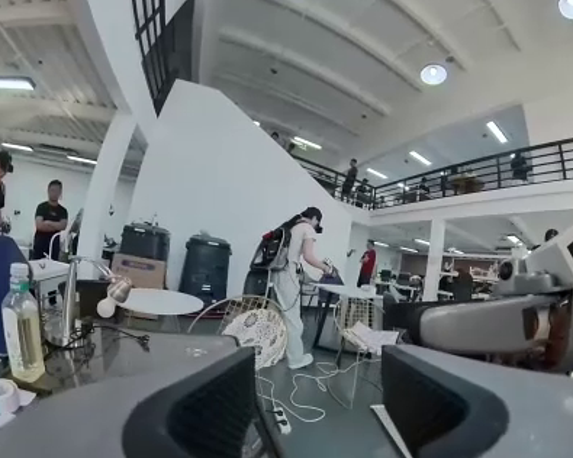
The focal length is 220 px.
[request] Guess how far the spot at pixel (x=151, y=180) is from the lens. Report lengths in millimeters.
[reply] 3110 millimeters
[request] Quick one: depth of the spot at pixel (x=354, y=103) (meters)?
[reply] 5.183 meters
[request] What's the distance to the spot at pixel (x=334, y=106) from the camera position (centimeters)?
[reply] 546.1 centimeters
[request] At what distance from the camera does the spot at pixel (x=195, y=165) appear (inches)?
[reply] 130.6 inches
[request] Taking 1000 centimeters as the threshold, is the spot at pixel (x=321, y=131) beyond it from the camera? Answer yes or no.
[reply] no
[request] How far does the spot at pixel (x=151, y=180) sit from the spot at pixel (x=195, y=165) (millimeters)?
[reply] 694 millimeters
